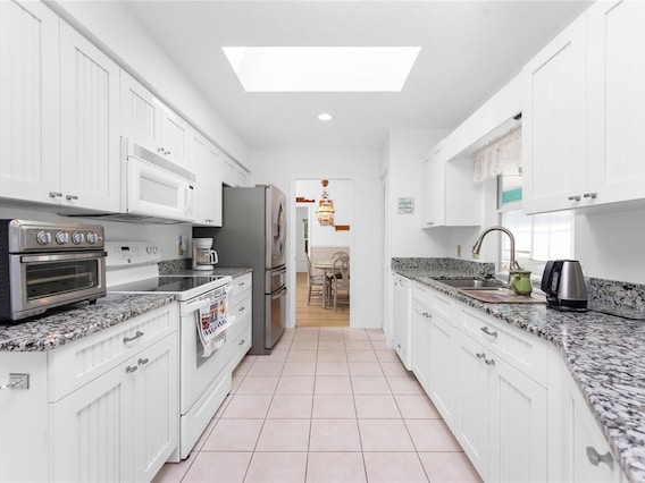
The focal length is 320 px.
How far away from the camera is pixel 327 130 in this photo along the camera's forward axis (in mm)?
3616

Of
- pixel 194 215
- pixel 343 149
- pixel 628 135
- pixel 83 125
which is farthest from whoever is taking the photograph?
pixel 343 149

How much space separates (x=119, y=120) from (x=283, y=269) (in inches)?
95.6

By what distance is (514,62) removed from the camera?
2185 mm

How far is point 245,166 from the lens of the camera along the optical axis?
4.12 m

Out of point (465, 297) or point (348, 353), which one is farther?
point (348, 353)

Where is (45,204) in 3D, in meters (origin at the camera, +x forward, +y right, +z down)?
(1.40, -1.18, -0.16)

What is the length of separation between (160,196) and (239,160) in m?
1.89

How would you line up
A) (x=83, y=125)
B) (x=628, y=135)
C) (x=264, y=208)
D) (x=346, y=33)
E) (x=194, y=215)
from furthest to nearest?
(x=264, y=208), (x=194, y=215), (x=346, y=33), (x=83, y=125), (x=628, y=135)

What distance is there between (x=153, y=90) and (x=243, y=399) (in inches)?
87.2

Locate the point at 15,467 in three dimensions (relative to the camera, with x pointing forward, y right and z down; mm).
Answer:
(958, -897, 662)

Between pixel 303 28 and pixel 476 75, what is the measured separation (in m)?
1.35

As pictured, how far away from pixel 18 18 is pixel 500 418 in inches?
95.3

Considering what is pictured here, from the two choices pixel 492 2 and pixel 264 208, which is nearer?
pixel 492 2

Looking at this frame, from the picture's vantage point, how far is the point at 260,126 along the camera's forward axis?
11.5 feet

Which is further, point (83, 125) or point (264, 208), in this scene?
point (264, 208)

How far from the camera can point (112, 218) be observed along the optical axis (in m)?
2.07

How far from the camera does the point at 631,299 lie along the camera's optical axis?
138 centimetres

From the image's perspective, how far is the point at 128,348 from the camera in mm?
1309

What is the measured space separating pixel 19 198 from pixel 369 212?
11.6ft

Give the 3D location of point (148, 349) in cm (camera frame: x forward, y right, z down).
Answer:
(144, -77, 48)

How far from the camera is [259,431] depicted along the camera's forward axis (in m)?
1.99

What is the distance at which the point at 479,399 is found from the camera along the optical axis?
1.50 metres
